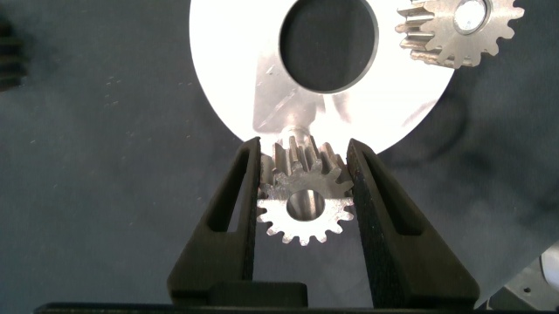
The surface at (218, 107) lies at roughly 15.3 centimetres from the camera.
Looking at the surface at (121, 194) and the surface at (228, 105), the one further back is the surface at (121, 194).
Seen from the camera, of the surface at (188, 182) and the surface at (226, 244) the further one is the surface at (188, 182).
